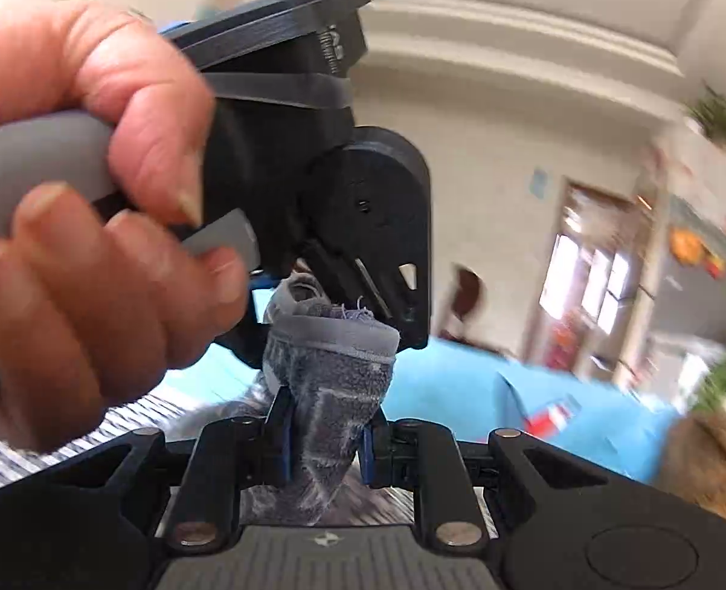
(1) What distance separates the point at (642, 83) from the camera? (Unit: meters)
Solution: 2.763 m.
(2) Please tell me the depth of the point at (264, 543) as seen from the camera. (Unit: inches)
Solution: 2.1 in.
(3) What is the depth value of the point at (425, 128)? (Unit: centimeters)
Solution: 423.5 cm.
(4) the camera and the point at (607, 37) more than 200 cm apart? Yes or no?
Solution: Yes.
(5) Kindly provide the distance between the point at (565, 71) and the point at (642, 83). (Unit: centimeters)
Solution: 65.4 cm.
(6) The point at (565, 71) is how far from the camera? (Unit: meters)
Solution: 3.019 m.
